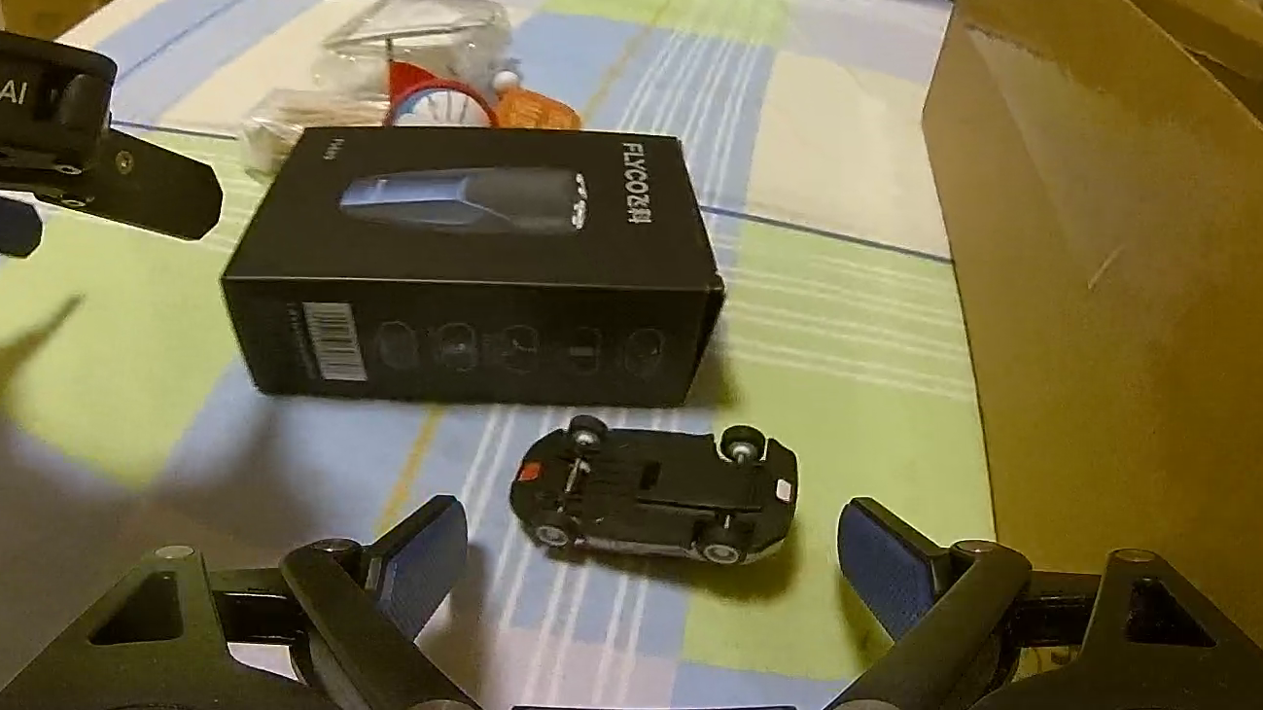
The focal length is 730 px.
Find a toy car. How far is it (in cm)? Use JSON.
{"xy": [662, 493], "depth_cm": 15.0}
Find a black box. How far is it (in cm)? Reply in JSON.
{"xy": [457, 265], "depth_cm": 17.0}
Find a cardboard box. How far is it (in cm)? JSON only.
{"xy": [1191, 221], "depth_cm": 10.7}
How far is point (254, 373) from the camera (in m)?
0.180
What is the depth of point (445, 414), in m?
0.191
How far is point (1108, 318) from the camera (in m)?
0.137
